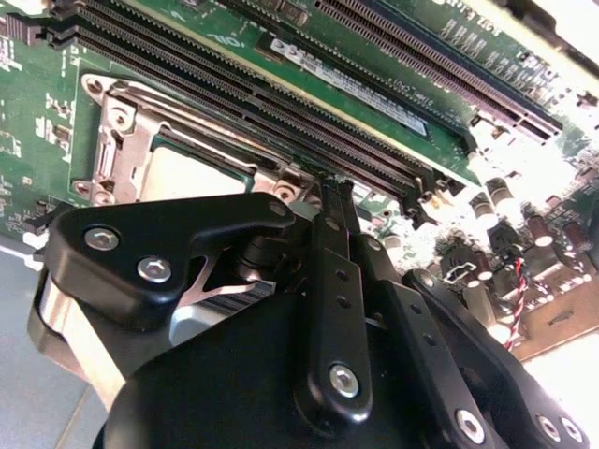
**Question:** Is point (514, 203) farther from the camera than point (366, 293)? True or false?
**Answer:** true

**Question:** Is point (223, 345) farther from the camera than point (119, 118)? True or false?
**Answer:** false

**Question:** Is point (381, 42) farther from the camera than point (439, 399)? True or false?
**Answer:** true

